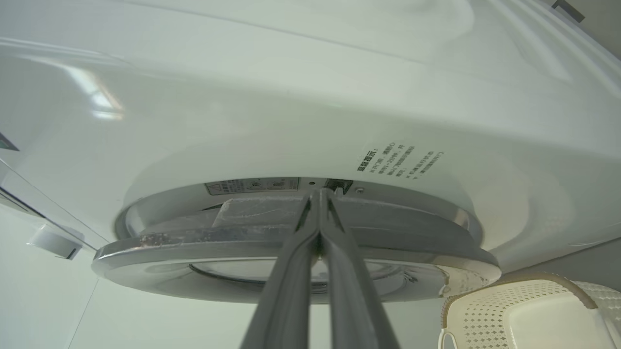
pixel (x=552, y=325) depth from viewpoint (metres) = 0.361
